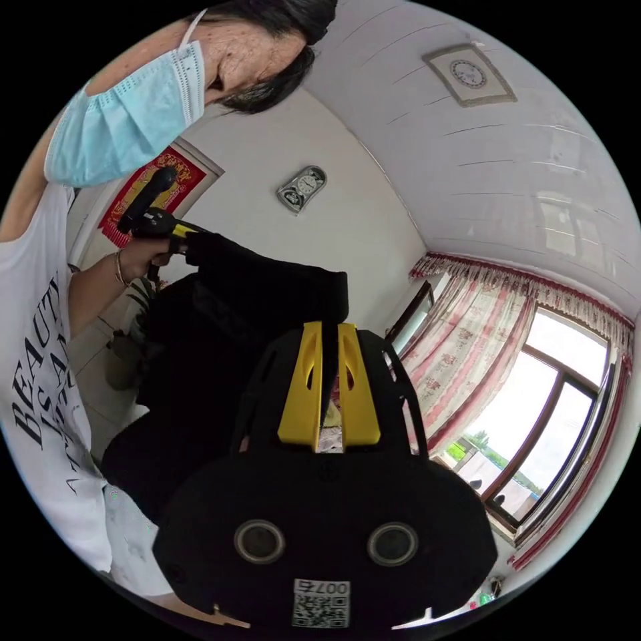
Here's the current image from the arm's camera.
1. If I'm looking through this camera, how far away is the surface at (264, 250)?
Roughly 152 cm from the viewpoint.
